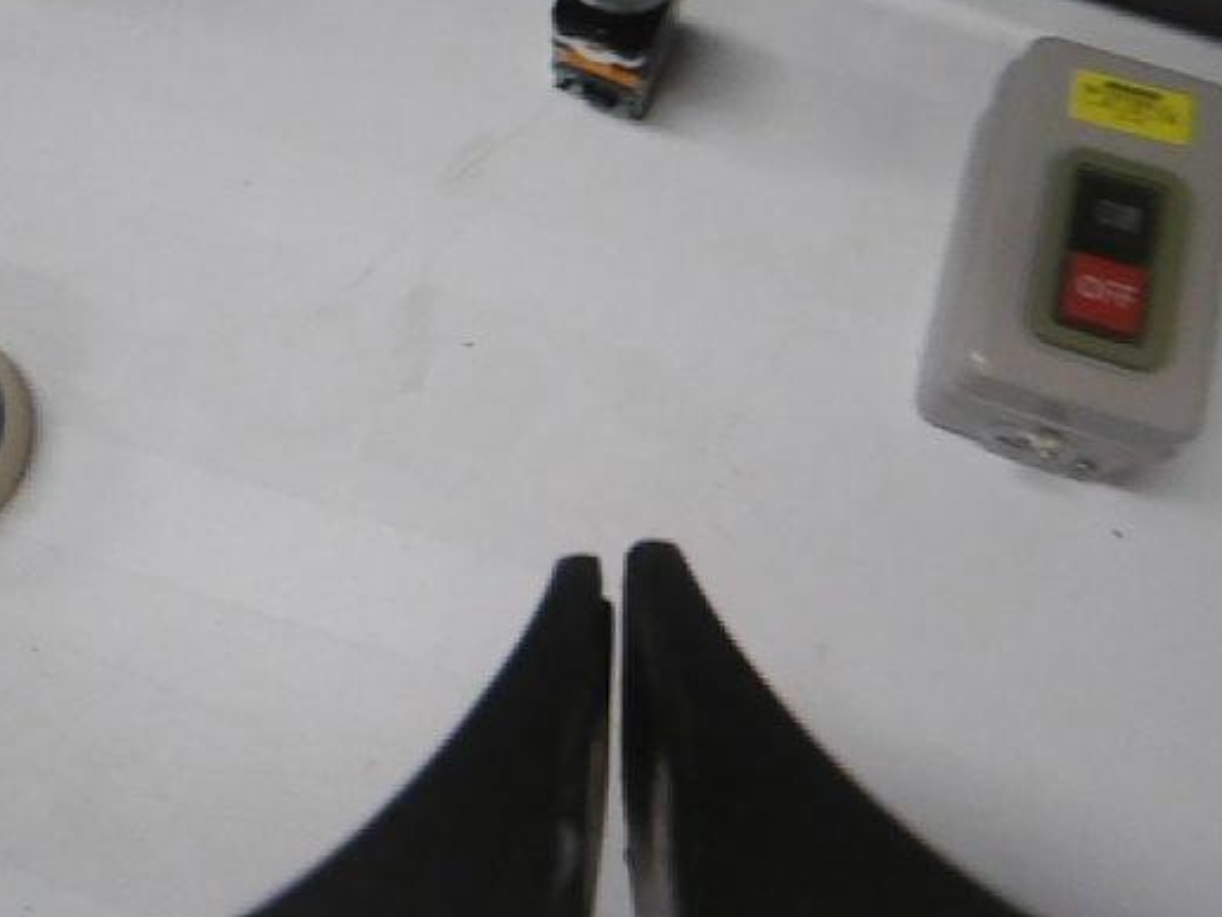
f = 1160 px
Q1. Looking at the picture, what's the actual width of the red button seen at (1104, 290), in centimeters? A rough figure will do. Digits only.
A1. 2

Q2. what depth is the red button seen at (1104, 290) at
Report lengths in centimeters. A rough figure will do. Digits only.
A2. 28

